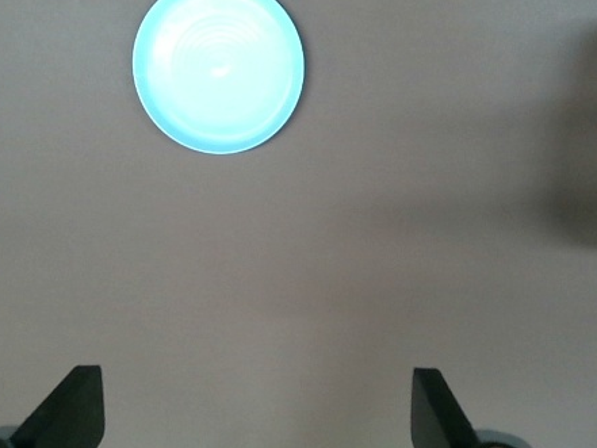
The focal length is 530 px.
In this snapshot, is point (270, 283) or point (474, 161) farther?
point (270, 283)

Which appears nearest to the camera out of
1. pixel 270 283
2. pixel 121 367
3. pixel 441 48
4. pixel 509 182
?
pixel 441 48

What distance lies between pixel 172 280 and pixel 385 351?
0.907ft

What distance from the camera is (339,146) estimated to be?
0.588 meters

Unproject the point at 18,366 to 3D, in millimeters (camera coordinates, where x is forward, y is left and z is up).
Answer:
(687, 368, -186)

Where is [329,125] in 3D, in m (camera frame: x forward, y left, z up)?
(0.581, -0.034, 0.110)

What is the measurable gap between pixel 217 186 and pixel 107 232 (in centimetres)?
14.7

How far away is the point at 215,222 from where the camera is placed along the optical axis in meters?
0.619

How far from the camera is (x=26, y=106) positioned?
0.586 meters

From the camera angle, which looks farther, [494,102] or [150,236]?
[150,236]

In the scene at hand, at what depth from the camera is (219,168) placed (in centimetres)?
60.0

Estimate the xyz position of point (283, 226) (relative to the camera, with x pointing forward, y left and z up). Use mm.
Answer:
(618, 18, -3)

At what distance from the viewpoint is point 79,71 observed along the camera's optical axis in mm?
573

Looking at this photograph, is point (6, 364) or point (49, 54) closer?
point (49, 54)

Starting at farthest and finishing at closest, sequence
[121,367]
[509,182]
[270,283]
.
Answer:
[121,367] > [270,283] > [509,182]

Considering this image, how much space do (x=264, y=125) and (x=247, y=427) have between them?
0.398 meters

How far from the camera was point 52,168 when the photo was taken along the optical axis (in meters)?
0.607

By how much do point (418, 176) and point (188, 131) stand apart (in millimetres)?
264

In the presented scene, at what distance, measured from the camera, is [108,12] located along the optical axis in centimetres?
55.3

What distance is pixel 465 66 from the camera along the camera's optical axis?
0.558 metres

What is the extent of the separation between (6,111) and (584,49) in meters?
0.643

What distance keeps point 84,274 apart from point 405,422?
1.473ft

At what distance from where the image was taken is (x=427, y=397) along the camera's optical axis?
135 millimetres
